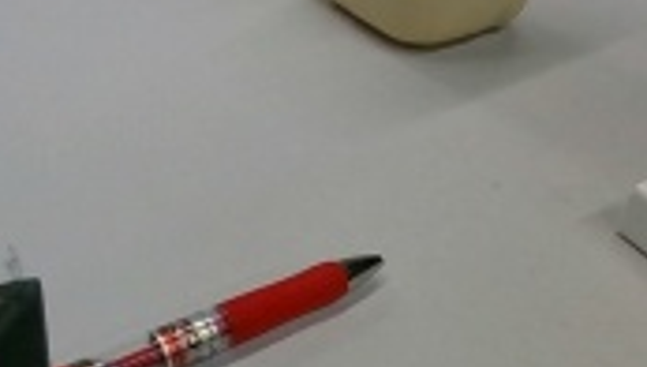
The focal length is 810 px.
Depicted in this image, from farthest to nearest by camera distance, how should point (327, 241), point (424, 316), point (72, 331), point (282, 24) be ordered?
point (282, 24) → point (327, 241) → point (424, 316) → point (72, 331)

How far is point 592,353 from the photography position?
22.9cm

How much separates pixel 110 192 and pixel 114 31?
0.364 ft

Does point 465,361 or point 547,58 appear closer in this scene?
point 465,361

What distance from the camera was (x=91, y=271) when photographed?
0.23 m

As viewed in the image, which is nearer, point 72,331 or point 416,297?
point 72,331

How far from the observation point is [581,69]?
375 millimetres

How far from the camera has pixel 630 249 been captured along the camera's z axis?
270mm

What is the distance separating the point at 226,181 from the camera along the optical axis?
0.27 metres

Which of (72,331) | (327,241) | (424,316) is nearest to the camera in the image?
(72,331)

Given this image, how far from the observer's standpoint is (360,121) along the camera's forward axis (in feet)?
1.03

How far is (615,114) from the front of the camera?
34.5cm

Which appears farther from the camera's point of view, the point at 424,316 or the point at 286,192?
the point at 286,192

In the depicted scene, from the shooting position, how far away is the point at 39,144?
27.4cm

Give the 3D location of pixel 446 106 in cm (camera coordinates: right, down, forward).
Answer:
(4.9, -3.0, 33.0)

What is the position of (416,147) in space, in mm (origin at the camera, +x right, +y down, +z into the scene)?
(34, -13, 303)

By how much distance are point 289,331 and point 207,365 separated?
0.084ft

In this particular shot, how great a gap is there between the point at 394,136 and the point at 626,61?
143mm

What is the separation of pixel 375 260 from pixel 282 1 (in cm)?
18.7

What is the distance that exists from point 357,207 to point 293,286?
56 millimetres

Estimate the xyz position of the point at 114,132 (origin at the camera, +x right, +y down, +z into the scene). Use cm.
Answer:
(-7.3, -1.7, 28.5)

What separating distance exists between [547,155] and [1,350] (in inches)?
10.33

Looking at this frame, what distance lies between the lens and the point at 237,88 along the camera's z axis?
1.053 feet
